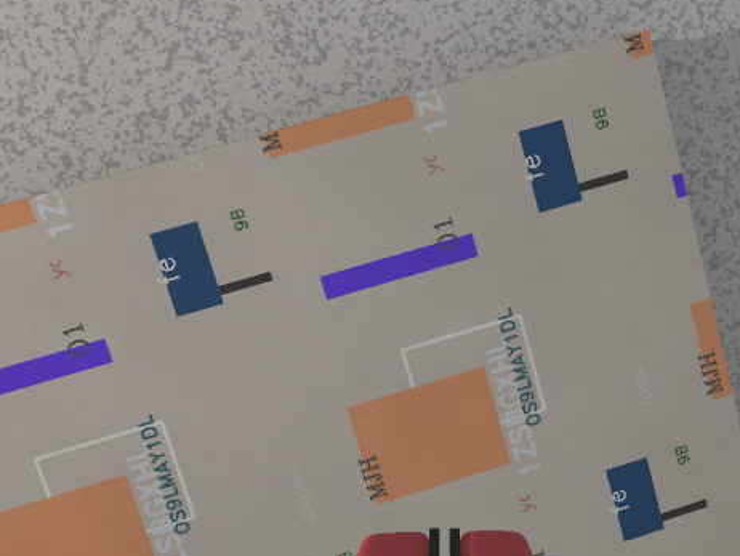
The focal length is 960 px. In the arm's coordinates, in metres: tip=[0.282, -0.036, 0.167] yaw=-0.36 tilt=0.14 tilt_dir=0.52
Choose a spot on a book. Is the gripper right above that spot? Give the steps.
Book: pixel (367, 362)
Spot straight below the gripper: (392, 294)
Offset right in the image ~ -0.005 m
Offset up in the image ~ -0.015 m
Image right, in the arm's axes = (cos(yaw), sin(yaw)) = (cos(-0.36), sin(-0.36)) = (0.936, -0.352)
Image up, in the arm's axes = (-sin(yaw), cos(yaw)) = (0.352, 0.936)
Move = offset right * image right + offset up * image up = -0.005 * (0.936, -0.352) + (-0.015) * (0.352, 0.936) = (-0.010, -0.012) m
New position = tip + move = (0.282, -0.036) + (-0.010, -0.012) = (0.272, -0.048) m
Length of the move = sqrt((-0.010)**2 + (-0.012)**2) = 0.016 m
Lined up (within 0.02 m)? 0.016 < 0.02, so yes
